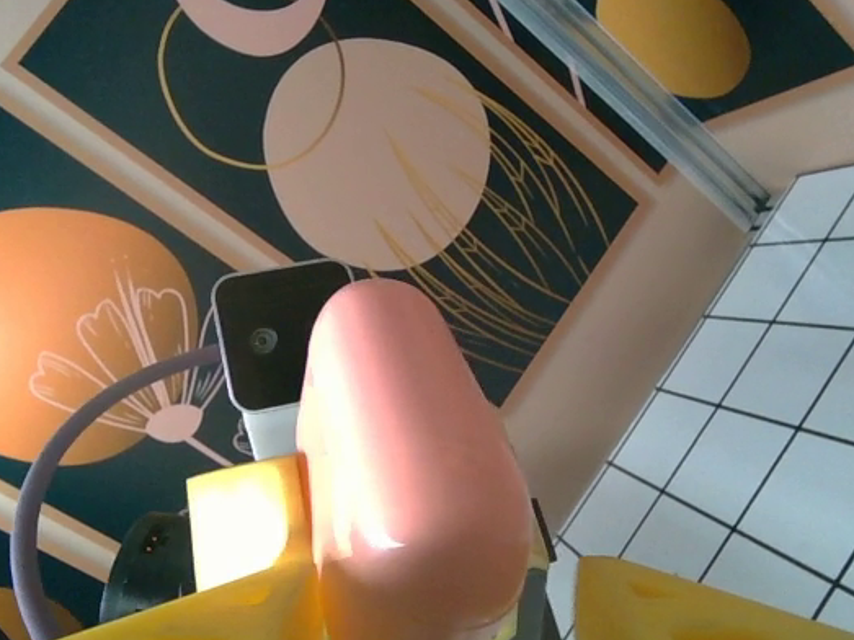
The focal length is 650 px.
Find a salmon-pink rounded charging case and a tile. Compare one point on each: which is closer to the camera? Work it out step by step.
Salmon-pink rounded charging case: at (420, 503), depth ≈ 6.9 cm
Tile: at (825, 490), depth ≈ 48.0 cm
Comparison: 6.9 < 48.0
Closer: salmon-pink rounded charging case
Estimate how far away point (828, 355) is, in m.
0.55
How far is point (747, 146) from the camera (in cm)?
75.6
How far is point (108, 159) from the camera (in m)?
0.65
